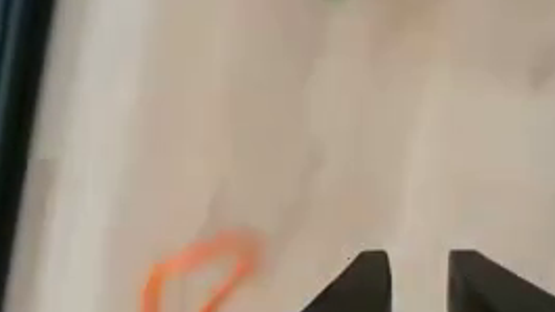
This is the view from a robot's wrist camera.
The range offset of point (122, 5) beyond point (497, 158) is 10.1 cm.
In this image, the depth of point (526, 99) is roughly 23.1 cm.
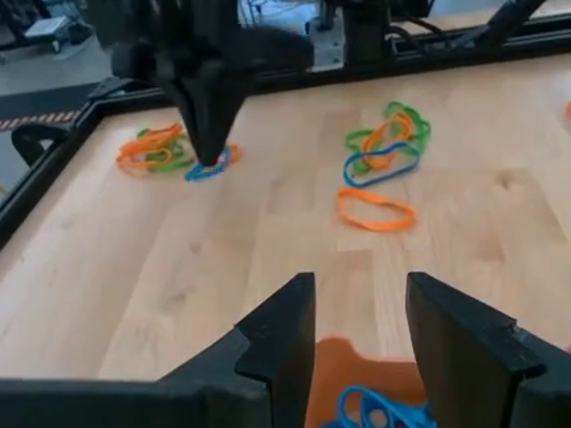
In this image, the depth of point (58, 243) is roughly 41.6 cm.
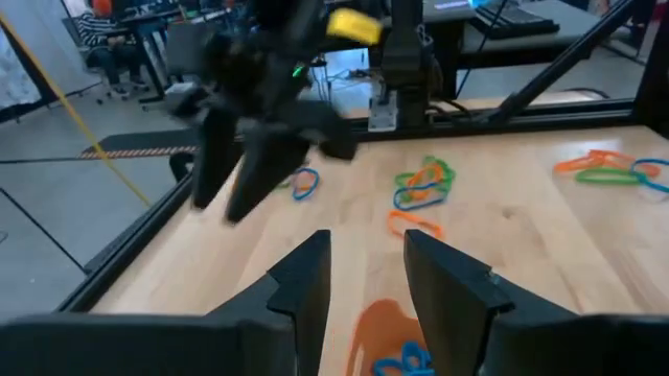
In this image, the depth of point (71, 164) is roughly 306.9 cm.
